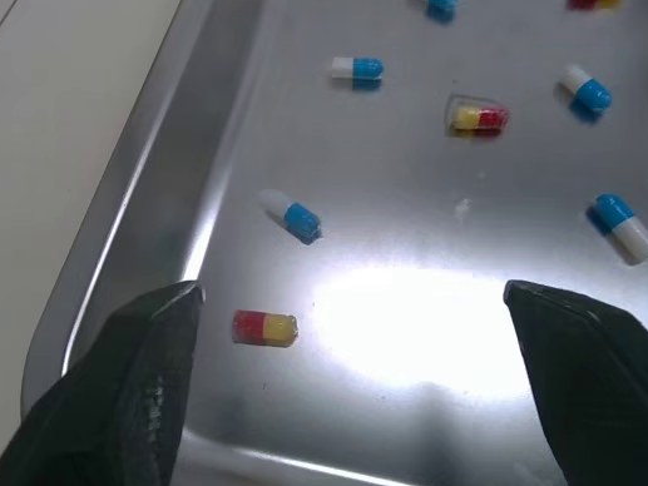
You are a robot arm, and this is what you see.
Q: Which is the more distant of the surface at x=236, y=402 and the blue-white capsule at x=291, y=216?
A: The blue-white capsule at x=291, y=216 is more distant.
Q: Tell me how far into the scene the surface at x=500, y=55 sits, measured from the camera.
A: About 20.2 centimeters.
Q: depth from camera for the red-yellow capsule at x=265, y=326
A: Close to 15.1 centimeters.
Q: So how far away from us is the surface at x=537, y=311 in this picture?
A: About 9.1 centimeters from the camera.
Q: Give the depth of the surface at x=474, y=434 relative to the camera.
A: 13.7 centimeters from the camera.
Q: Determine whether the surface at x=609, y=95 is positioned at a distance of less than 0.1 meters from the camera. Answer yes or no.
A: No
